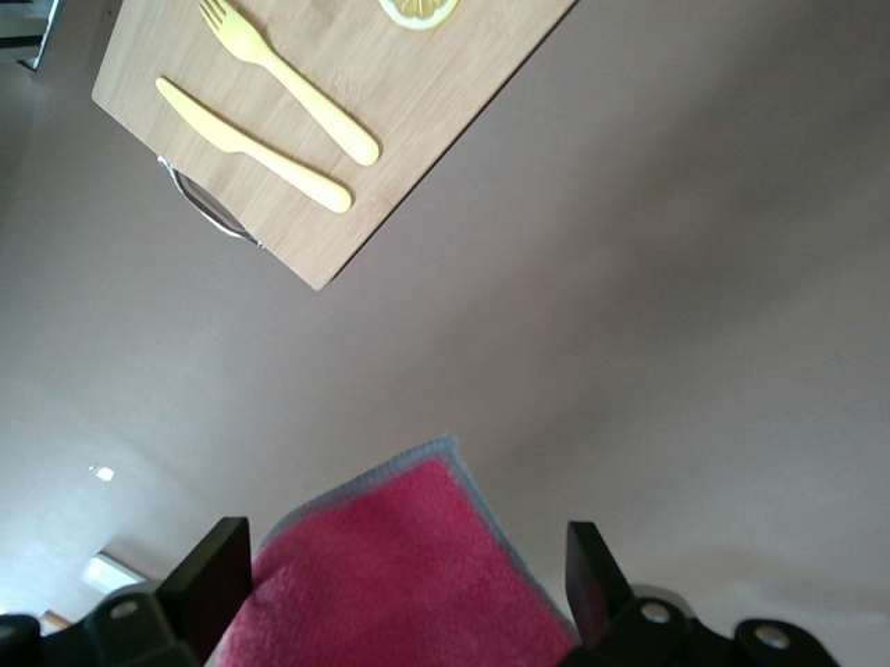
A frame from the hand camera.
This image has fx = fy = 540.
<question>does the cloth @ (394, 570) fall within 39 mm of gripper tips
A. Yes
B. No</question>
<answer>A.</answer>
